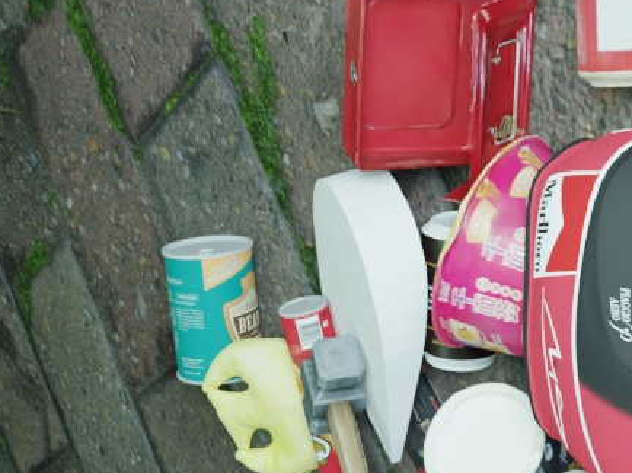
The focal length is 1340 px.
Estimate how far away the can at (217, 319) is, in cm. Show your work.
Edge pixels: (181, 239), (199, 385)
Real size: about 16.3 cm
Size in pixels = sqrt((199 - 181)^2 + (385 - 239)^2) = 147 px
Distance from the camera = focal length * real size / size in pixels = 1340 * 16.3 / 147 = 148.6 cm
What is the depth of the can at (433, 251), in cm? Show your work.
Edge pixels: (429, 218), (470, 372)
Real size: about 14.0 cm
Size in pixels = sqrt((470 - 429)^2 + (372 - 218)^2) = 159 px
Distance from the camera = focal length * real size / size in pixels = 1340 * 14.0 / 159 = 118.0 cm
